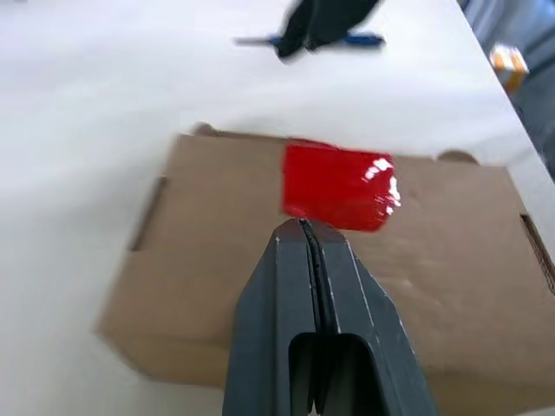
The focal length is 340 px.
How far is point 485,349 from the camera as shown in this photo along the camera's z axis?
10.2cm

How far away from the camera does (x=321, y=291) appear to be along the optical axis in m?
0.06

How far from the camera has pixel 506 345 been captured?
103 millimetres

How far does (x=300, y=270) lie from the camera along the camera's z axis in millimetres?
65

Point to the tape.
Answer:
(337, 186)

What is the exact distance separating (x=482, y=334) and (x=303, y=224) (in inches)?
2.74

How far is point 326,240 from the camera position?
73 millimetres

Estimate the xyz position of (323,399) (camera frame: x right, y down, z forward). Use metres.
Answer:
(0.009, 0.035, 0.063)

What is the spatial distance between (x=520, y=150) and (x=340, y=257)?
0.991ft

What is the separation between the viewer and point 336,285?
0.205 ft

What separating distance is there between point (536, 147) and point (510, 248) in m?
0.23

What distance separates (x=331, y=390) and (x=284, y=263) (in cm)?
2.4

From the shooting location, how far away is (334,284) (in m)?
0.06

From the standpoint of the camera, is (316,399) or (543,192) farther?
(543,192)

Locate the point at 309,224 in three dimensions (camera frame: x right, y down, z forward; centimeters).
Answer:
(0.8, 0.4, 8.5)

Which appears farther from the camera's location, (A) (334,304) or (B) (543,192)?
(B) (543,192)

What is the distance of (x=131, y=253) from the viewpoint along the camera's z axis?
0.409 ft
